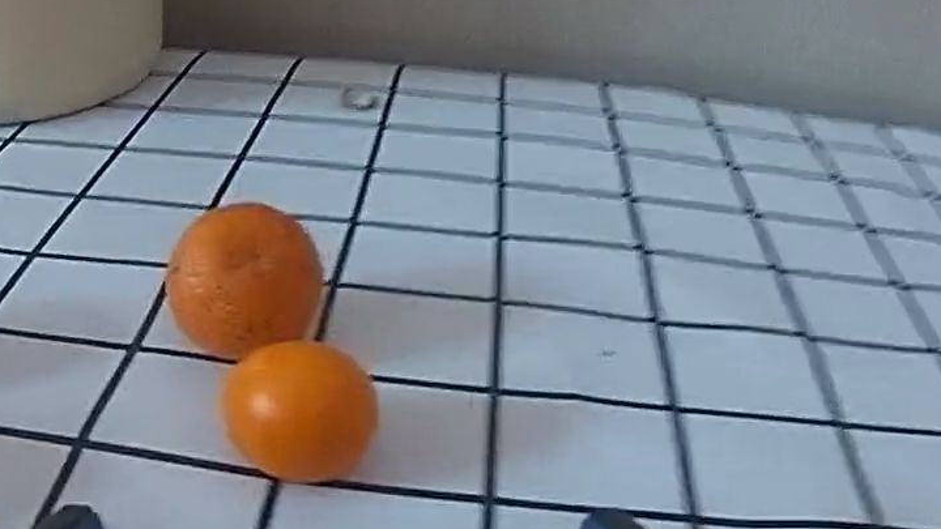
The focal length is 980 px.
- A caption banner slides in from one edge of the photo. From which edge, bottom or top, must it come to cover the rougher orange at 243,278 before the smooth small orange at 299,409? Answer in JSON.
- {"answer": "top"}
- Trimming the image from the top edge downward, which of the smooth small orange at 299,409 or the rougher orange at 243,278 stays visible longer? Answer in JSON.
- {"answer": "the smooth small orange"}
